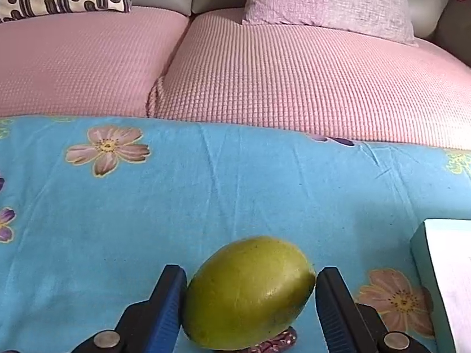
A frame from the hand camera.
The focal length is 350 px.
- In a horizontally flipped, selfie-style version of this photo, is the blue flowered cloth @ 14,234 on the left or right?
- right
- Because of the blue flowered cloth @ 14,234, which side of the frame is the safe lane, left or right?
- right
